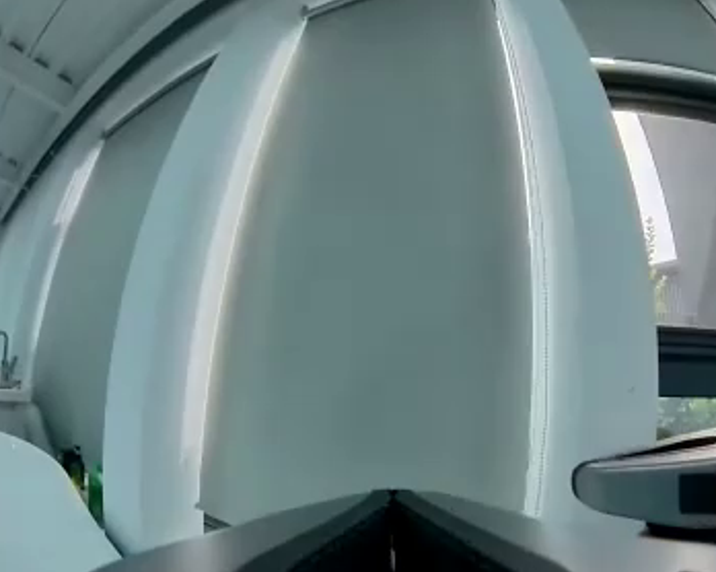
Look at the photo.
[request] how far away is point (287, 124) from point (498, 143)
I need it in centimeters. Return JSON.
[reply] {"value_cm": 64.4}
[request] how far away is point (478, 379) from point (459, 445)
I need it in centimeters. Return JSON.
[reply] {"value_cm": 12.3}
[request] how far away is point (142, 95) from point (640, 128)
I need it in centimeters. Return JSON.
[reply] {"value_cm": 240.0}
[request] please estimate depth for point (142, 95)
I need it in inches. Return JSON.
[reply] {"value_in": 63.2}
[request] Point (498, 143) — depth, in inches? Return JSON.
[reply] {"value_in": 25.6}
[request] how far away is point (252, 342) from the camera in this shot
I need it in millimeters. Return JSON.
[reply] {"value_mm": 724}
